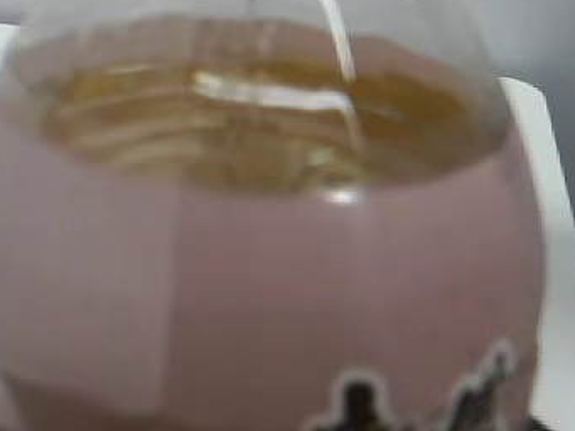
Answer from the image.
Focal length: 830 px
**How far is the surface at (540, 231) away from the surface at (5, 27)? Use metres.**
My estimate is 0.412 metres.

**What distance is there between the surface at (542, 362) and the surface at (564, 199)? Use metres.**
Straight line: 0.129 metres.

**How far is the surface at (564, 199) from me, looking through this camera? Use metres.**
Around 0.429 metres.

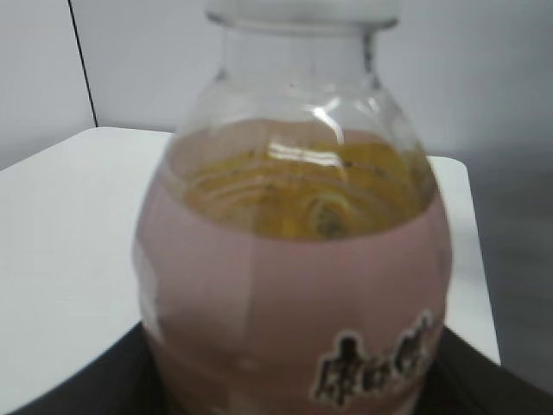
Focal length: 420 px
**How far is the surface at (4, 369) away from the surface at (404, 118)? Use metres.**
My estimate is 0.501 metres.

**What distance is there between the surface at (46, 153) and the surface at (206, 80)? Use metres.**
Straight line: 0.257 metres.

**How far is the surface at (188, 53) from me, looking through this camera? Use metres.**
Around 0.626 metres.

